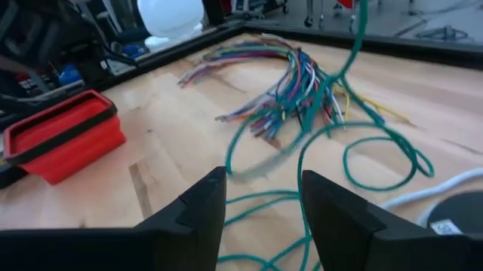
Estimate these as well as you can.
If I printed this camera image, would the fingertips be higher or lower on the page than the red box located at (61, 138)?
lower
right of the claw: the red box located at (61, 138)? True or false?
false
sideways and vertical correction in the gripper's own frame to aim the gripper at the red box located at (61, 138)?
0.204 m to the left, then 0.037 m down
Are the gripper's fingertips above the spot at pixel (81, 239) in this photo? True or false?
true
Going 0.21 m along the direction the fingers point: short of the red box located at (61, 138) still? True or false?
false
